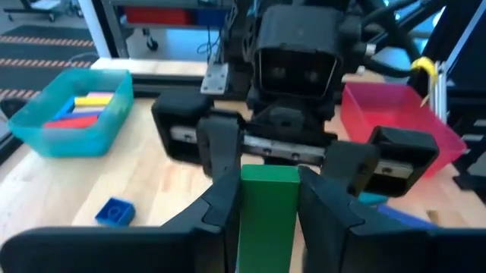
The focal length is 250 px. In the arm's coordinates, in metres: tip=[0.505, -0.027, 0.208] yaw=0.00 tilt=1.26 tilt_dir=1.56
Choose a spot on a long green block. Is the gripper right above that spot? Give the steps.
Long green block: at (267, 208)
Where the gripper would land: (267, 181)
Offset right in the image ≈ -0.001 m
Offset up in the image ≈ -0.014 m
Image right, in the arm's axes = (cos(yaw), sin(yaw)) = (cos(0.00), sin(0.00)) = (1.000, 0.000)
Image up, in the arm's axes = (-sin(yaw), cos(yaw)) = (0.000, 1.000)
Move = offset right · image right + offset up · image up = -0.001 · (1.000, 0.000) + (-0.014) · (0.000, 1.000) = (-0.001, -0.014) m
Goal = tip + move = (0.505, -0.027) + (-0.001, -0.014) = (0.504, -0.041) m
Distance to move = √((-0.001)² + (-0.014)²) = 0.014 m
Lined up (within 0.02 m)? 0.014 < 0.02, so yes
